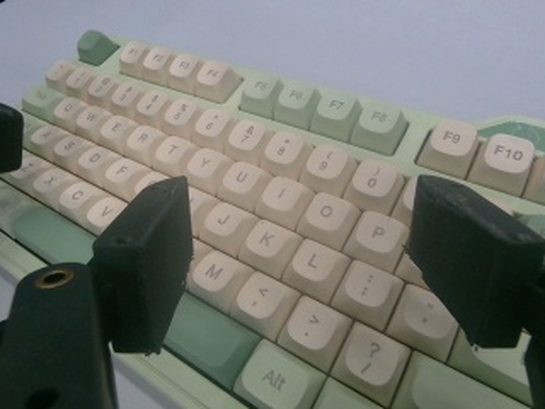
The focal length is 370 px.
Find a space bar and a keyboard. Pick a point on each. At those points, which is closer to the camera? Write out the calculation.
Space bar: at (57, 239), depth: about 14.8 cm
Keyboard: at (314, 328), depth: about 11.0 cm
Compare the depths: 11.0 < 14.8
Closer to the camera: keyboard
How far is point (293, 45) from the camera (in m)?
0.256
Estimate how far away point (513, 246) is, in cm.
6.3
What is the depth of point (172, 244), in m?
0.088
